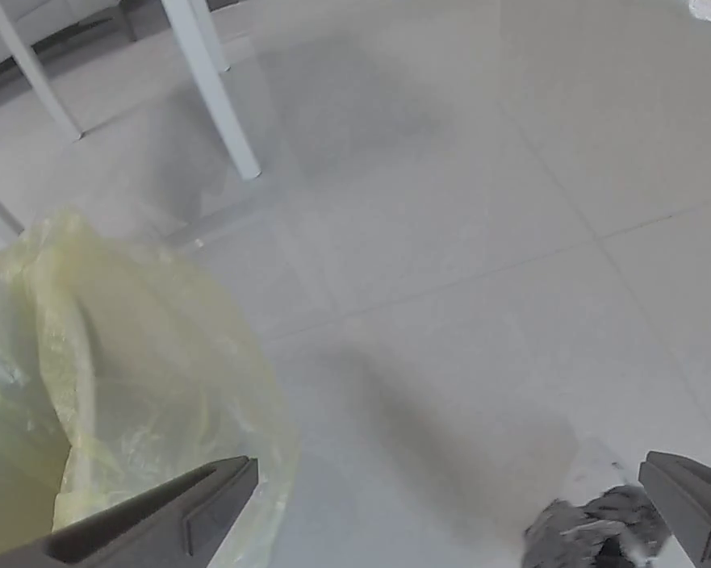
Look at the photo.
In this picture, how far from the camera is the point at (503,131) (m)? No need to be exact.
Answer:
About 0.53 m.
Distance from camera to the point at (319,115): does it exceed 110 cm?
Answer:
No.
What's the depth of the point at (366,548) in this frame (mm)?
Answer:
About 310 mm.
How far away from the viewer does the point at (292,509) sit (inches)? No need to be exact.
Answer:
About 13 in.
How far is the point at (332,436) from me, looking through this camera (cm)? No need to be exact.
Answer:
About 37 cm.
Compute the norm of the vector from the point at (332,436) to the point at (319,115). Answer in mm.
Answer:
About 476 mm.
